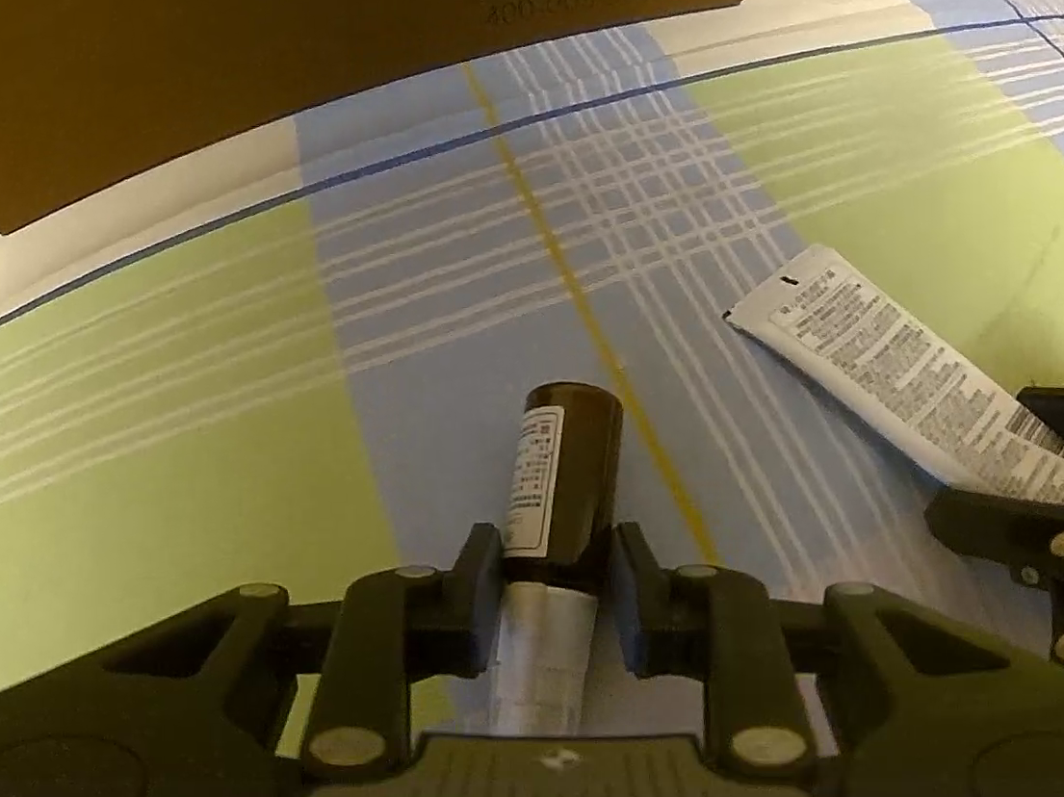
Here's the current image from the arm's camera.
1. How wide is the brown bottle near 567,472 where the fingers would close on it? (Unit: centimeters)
~2.2 centimeters
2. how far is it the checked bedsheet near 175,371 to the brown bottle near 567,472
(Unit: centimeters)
~13.2 centimeters
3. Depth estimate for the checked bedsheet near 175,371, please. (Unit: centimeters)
~20.0 centimeters
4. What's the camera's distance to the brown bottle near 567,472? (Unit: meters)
~0.151 meters
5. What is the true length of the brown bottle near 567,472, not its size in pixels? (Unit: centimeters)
~4.5 centimeters
